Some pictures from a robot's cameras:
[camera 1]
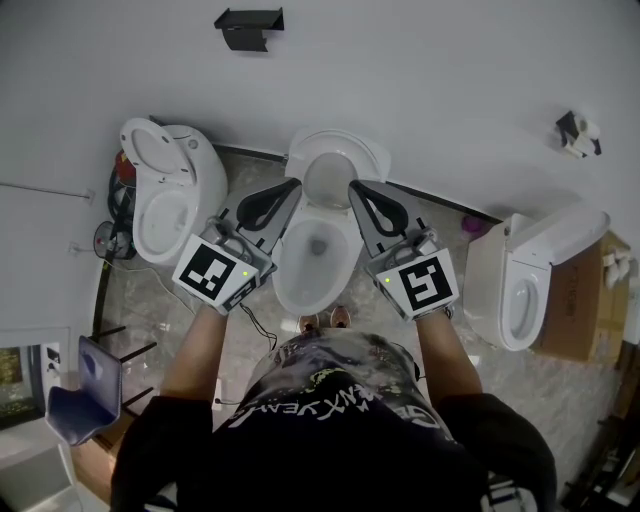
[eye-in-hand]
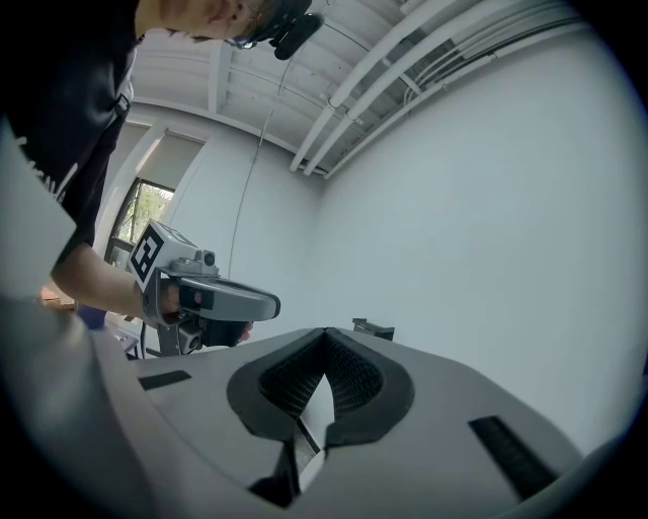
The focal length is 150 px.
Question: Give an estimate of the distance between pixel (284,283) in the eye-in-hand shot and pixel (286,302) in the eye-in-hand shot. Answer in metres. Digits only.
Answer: 0.21

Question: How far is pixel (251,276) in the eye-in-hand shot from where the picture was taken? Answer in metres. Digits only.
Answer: 1.40

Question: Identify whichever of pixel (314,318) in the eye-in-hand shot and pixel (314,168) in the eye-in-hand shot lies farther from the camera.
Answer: pixel (314,168) in the eye-in-hand shot

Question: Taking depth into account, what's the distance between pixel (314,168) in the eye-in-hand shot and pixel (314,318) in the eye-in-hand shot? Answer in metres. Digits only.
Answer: 1.62

